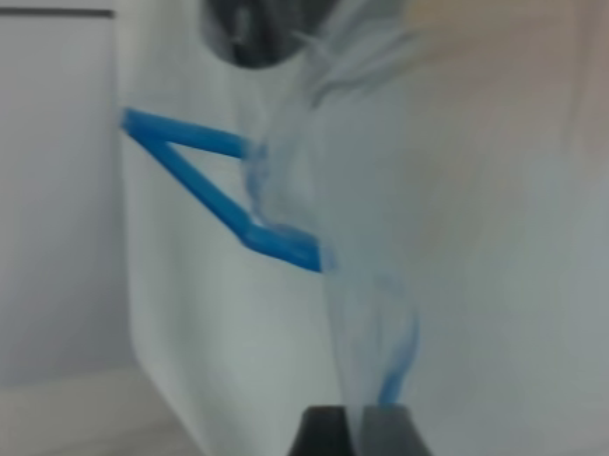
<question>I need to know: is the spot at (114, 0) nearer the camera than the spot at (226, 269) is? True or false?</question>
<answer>false</answer>
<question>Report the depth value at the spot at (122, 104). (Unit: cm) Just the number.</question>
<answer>74.5</answer>
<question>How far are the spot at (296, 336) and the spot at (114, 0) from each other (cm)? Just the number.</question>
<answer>36.9</answer>
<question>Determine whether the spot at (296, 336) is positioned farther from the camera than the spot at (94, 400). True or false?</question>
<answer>false</answer>
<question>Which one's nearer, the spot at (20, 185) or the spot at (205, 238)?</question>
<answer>spot at (205, 238)</answer>
